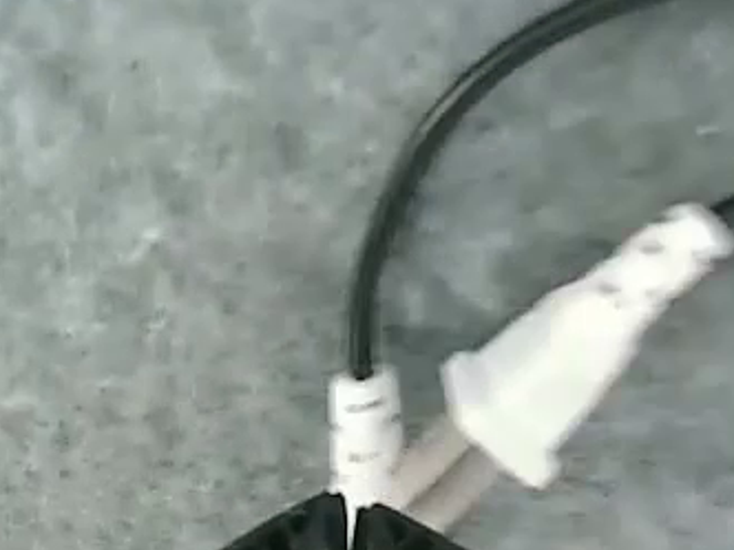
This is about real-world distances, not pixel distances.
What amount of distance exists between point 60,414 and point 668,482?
0.307 ft

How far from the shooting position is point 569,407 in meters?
0.13

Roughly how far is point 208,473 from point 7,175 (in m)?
0.05

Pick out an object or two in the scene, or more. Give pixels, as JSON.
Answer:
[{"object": "small white cord plug", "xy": [361, 418]}]

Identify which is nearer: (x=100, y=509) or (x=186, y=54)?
(x=186, y=54)

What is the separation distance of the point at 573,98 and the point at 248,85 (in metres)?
0.04

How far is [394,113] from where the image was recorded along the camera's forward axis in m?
0.13

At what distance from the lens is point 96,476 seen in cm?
16.1

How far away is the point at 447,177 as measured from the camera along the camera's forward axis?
0.430ft

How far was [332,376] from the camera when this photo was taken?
146 millimetres

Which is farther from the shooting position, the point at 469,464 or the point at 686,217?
the point at 469,464

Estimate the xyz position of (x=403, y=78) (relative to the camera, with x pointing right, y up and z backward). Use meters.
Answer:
(0.005, 0.024, -0.127)

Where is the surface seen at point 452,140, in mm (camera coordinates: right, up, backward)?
(11, 17, -129)

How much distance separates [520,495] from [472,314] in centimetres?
3.2

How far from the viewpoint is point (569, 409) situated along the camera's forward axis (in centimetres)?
13.4

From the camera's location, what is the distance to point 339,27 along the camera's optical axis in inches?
4.95

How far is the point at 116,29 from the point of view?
0.13 meters
